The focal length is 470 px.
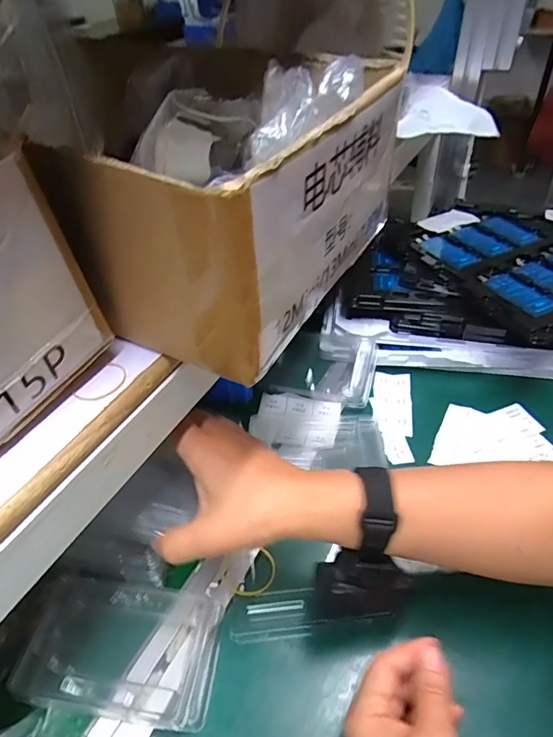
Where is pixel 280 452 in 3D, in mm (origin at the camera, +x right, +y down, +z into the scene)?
(4, 92, 514)

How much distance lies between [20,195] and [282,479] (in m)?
0.224

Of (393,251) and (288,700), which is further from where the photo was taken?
(393,251)

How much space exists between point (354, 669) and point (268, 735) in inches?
2.99

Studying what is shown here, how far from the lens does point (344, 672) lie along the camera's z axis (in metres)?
0.353

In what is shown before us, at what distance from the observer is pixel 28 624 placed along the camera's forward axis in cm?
37.2

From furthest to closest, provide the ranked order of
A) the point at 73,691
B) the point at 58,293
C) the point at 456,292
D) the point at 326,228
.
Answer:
1. the point at 456,292
2. the point at 73,691
3. the point at 326,228
4. the point at 58,293

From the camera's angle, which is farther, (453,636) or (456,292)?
(456,292)

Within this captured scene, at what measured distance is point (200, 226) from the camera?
20.0 cm

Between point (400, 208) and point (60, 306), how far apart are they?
2.549 feet

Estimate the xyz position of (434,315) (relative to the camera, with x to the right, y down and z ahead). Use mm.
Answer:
(196, -66, 581)

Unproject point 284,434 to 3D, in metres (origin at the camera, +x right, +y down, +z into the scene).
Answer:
(0.009, 0.073, 0.522)

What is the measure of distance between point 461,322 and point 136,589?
0.456 m

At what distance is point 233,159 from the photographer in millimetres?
362

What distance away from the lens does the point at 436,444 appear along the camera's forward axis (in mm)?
501

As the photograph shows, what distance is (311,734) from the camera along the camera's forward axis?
1.080ft

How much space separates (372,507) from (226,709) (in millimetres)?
185

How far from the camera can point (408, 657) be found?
0.308 meters

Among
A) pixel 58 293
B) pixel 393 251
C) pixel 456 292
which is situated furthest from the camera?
pixel 393 251

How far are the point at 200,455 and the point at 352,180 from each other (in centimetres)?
20.7

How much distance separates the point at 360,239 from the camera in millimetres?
347

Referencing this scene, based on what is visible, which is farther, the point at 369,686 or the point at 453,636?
the point at 453,636

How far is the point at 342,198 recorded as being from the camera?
28.3cm
